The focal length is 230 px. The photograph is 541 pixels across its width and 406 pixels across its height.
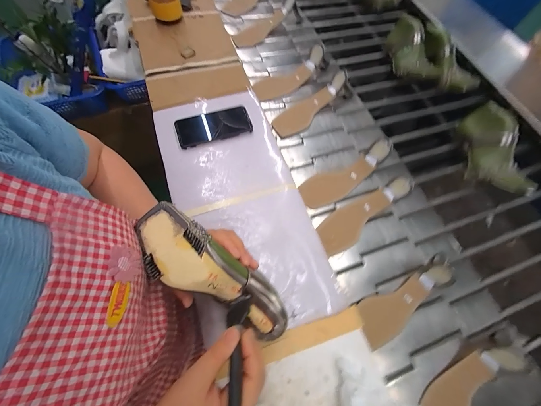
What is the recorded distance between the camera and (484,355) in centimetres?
40.1

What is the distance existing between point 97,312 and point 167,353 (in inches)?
6.89

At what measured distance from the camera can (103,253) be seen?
23.1 cm

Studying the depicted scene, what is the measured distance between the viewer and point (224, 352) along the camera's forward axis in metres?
0.235

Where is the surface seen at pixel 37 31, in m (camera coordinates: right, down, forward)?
(-0.708, -0.521, 0.708)

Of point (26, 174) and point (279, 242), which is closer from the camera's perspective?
point (26, 174)

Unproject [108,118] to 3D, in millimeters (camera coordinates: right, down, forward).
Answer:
(-596, -311, 855)

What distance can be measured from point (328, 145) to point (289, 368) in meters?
0.483

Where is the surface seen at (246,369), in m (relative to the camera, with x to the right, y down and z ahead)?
(-0.024, 0.166, 0.232)

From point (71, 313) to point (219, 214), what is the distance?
27.1 centimetres

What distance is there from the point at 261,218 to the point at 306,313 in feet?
0.603

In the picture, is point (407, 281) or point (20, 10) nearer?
point (407, 281)

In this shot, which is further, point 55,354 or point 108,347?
point 108,347

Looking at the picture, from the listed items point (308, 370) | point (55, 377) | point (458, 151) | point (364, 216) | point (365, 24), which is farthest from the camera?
point (365, 24)

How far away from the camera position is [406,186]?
1.566 feet

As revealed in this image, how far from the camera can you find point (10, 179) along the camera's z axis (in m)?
0.184

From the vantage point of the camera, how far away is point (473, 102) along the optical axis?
0.694 m

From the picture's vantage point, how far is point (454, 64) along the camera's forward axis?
2.268 ft

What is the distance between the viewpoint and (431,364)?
42.1 cm

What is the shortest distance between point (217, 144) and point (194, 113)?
3.78 inches

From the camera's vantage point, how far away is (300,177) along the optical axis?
1.796 feet

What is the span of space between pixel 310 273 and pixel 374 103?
535mm

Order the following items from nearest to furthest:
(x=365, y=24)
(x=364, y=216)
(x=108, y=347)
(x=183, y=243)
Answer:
(x=108, y=347), (x=183, y=243), (x=364, y=216), (x=365, y=24)
